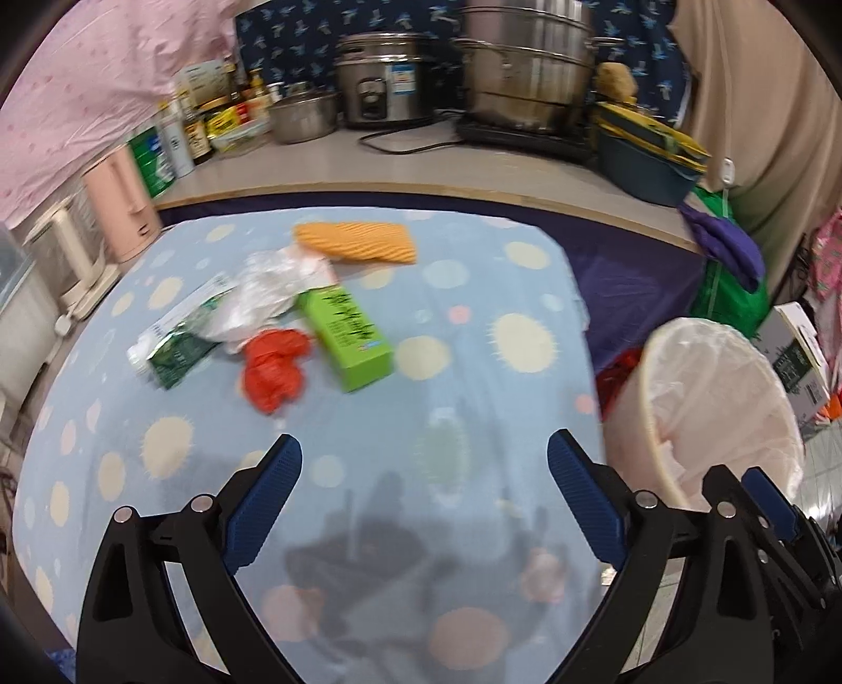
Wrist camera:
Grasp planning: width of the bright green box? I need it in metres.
0.040 m

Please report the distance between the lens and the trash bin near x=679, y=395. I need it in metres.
0.321 m

